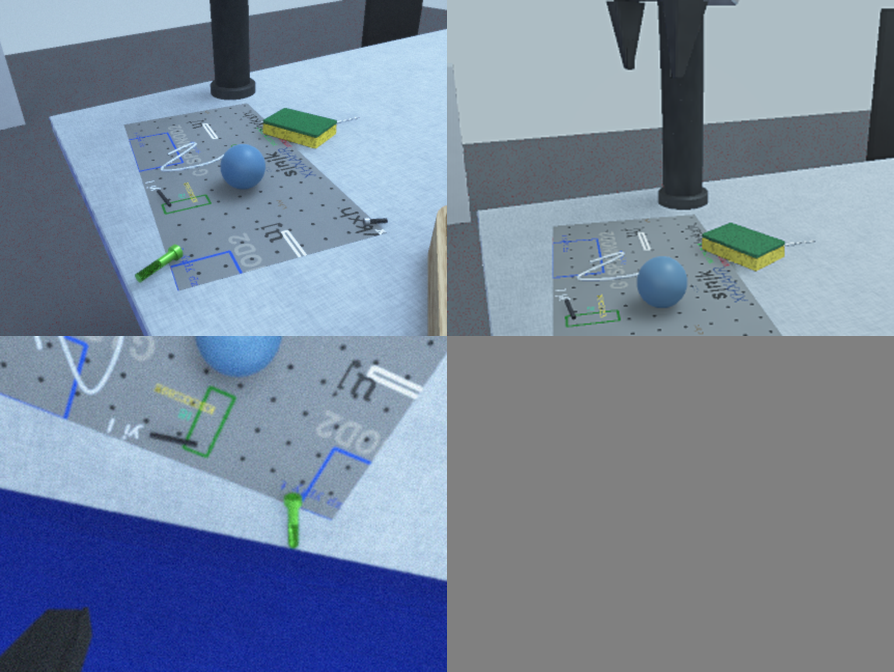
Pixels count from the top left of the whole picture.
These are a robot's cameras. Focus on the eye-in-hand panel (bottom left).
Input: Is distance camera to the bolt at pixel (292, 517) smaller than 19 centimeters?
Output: nope
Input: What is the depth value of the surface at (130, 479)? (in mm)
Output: roughly 383 millimeters
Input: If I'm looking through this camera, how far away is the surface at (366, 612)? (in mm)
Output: roughly 882 millimeters
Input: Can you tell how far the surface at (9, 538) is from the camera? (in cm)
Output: roughly 79.9 centimeters
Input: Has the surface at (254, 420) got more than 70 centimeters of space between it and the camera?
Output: nope
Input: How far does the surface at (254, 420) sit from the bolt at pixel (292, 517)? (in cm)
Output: roughly 9.2 centimeters
